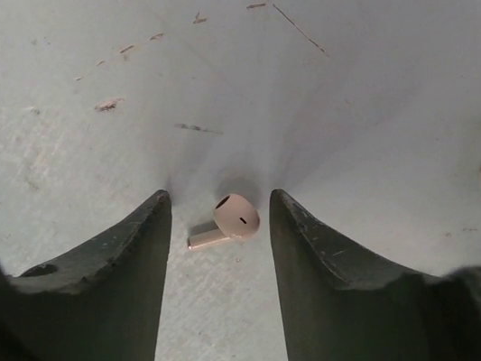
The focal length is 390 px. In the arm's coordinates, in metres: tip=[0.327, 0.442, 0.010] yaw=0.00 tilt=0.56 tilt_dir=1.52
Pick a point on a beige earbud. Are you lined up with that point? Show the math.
Beige earbud: pixel (237, 217)
Going straight down, the gripper lands at: (218, 196)
Error right in the picture ≈ 0.007 m
Error up in the picture ≈ -0.008 m
Picture right, in the arm's axes = (cos(yaw), sin(yaw)) = (cos(0.00), sin(0.00)) = (1.000, 0.000)
Picture up, in the arm's axes = (-sin(yaw), cos(yaw)) = (0.000, 1.000)
Move = error right * picture right + error up * picture up = 0.007 * (1.000, 0.000) + (-0.008) * (0.000, 1.000) = (0.007, -0.008) m
Goal = tip + move = (0.327, 0.442) + (0.007, -0.008) = (0.334, 0.434) m
Distance to move = sqrt(0.007^2 + (-0.008)^2) = 0.011 m
Lined up (within 0.02 m)? 0.011 < 0.02, so yes
